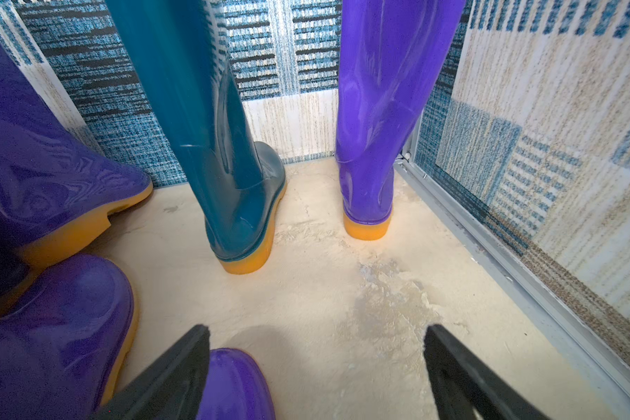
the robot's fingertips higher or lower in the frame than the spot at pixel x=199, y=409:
Higher.
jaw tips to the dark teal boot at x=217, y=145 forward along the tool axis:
122 mm.
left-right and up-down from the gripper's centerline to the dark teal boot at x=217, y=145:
79 mm to the left / 47 mm up.
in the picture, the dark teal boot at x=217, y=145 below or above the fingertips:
Above.
